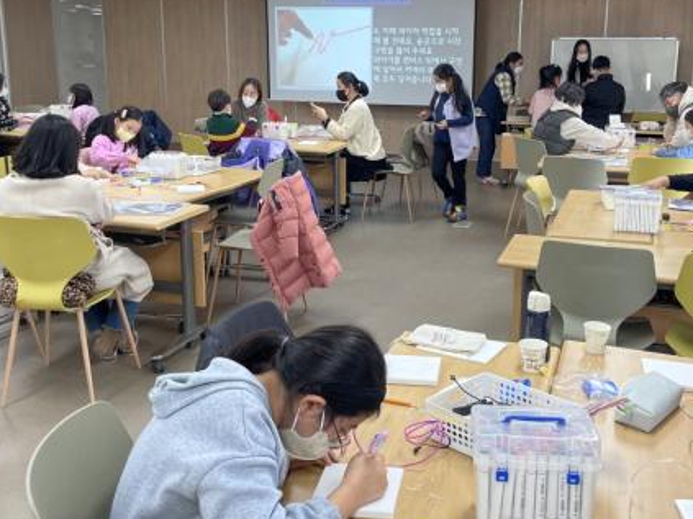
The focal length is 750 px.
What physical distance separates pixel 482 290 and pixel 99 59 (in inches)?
407

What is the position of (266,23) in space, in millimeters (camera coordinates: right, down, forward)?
(-1226, -3622, 11397)

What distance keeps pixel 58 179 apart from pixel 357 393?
2473 millimetres

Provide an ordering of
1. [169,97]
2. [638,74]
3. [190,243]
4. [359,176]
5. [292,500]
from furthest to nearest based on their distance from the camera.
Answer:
[169,97] → [638,74] → [359,176] → [190,243] → [292,500]

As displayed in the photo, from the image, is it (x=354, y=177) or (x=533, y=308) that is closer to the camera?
(x=533, y=308)

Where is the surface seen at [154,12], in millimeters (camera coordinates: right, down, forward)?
(-3105, -4027, 12204)

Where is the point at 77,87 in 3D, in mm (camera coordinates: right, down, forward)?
(-2490, -1606, 7072)

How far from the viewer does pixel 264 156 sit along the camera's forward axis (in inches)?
224

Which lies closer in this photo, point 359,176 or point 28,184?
point 28,184

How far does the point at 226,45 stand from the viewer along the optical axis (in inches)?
465

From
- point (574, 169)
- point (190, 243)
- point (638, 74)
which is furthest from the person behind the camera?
point (638, 74)

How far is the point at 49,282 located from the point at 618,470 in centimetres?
269

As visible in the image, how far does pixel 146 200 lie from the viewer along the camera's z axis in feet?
14.0

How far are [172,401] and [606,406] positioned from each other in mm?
1071

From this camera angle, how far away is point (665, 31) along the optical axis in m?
9.43

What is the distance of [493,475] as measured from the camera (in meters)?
1.39

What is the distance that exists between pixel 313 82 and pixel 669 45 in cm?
501

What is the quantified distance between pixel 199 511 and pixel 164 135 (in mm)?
5667

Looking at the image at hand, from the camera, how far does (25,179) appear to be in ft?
11.3

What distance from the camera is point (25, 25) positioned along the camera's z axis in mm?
12191

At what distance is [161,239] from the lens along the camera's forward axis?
417 centimetres

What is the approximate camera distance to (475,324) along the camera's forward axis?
14.6 ft

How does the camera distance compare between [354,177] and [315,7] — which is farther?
[315,7]
